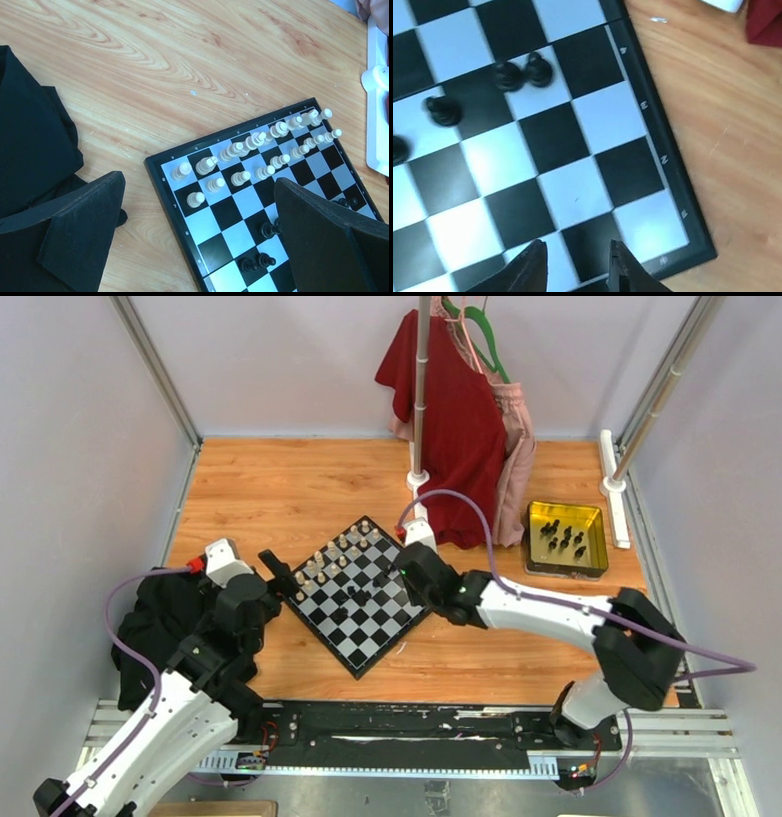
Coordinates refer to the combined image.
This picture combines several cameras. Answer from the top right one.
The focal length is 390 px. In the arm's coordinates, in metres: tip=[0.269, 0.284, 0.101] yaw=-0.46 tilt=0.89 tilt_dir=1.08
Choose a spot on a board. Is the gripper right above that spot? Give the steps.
Board: at (483, 118)
Spot straight below the gripper: (577, 237)
Offset right in the image: about -0.050 m
Offset up in the image: about 0.063 m
Image right, in the arm's axes = (cos(yaw), sin(yaw)) = (cos(-0.46), sin(-0.46)) = (0.896, -0.444)
Image up, in the arm's axes = (-sin(yaw), cos(yaw)) = (0.444, 0.896)
Move = offset right * image right + offset up * image up = -0.050 * (0.896, -0.444) + 0.063 * (0.444, 0.896) = (-0.017, 0.079) m
Target = tip + move = (0.269, 0.284) + (-0.017, 0.079) = (0.252, 0.363) m
Length of the move = sqrt((-0.017)^2 + 0.079^2) = 0.081 m
Lined up (within 0.02 m)? 0.081 >= 0.02, so no
